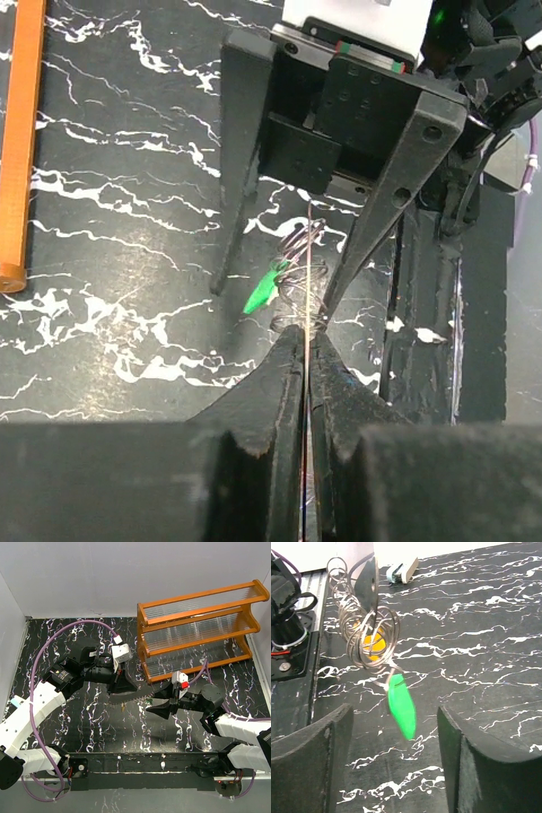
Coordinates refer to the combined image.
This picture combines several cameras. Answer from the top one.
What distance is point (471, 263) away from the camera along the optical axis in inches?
18.74

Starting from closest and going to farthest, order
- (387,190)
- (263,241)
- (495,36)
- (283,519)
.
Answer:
(283,519) < (387,190) < (495,36) < (263,241)

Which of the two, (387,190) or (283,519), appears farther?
(387,190)

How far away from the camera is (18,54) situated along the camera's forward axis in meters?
0.422

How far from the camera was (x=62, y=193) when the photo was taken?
1.365 ft

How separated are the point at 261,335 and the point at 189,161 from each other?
0.170 meters

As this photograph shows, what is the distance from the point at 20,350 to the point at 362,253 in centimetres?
27.4

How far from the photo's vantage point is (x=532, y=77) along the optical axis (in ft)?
1.247

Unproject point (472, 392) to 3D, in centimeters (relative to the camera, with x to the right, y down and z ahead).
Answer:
(18.5, 11.1, 43.2)

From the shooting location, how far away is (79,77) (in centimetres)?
45.4

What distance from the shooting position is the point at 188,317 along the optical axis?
404 millimetres

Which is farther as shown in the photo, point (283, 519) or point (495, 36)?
point (495, 36)

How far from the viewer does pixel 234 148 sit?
0.221 m

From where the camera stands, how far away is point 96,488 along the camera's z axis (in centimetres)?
3.2

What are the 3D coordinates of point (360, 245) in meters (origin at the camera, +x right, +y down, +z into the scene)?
(0.043, -0.012, 0.229)

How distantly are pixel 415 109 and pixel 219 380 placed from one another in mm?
270

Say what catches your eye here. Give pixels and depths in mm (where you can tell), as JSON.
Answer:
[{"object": "keyring", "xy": [304, 317]}, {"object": "table", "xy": [69, 340], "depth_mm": 381}]

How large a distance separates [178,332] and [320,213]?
0.170m
